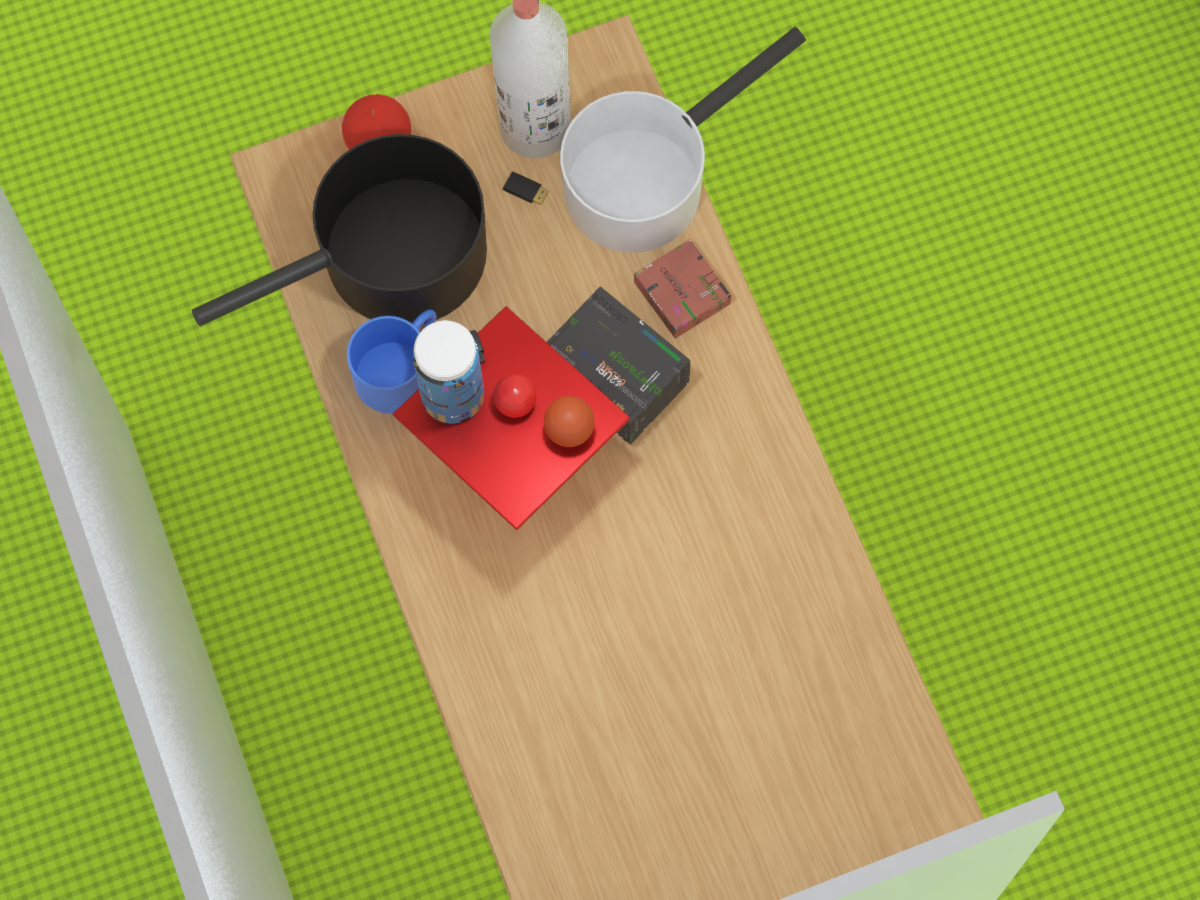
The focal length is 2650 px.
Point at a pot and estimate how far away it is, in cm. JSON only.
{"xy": [388, 233], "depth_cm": 319.3}
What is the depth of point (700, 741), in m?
2.986
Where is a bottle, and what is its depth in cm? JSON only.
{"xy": [531, 77], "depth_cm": 302.9}
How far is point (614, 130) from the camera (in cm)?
323.1
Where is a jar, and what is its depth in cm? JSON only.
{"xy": [448, 372], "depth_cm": 284.5}
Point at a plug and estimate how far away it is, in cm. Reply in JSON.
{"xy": [525, 188], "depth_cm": 320.7}
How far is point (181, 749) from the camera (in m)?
2.720
